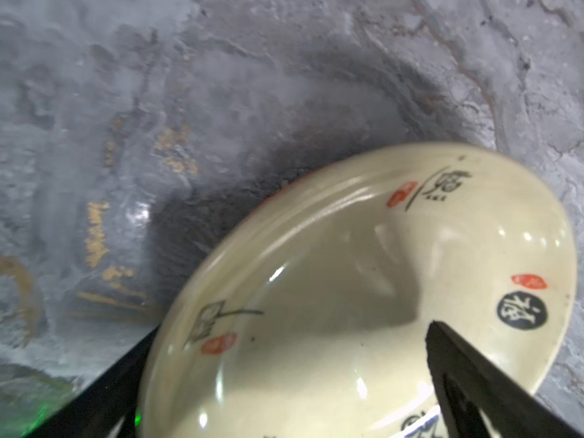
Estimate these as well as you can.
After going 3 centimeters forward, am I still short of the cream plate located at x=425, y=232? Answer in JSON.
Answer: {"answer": false}
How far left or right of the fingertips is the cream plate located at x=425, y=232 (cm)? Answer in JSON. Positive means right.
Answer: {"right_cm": 4.3}
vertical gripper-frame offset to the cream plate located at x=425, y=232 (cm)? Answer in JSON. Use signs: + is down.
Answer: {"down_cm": -3.2}
